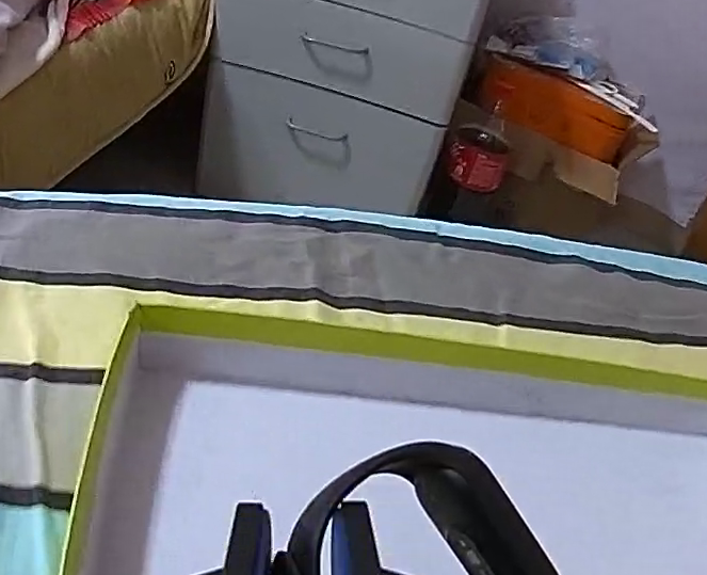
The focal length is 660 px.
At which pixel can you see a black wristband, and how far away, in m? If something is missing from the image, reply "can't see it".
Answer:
(479, 538), 0.13 m
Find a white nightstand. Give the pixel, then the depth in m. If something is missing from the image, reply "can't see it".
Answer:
(362, 26), 0.90 m
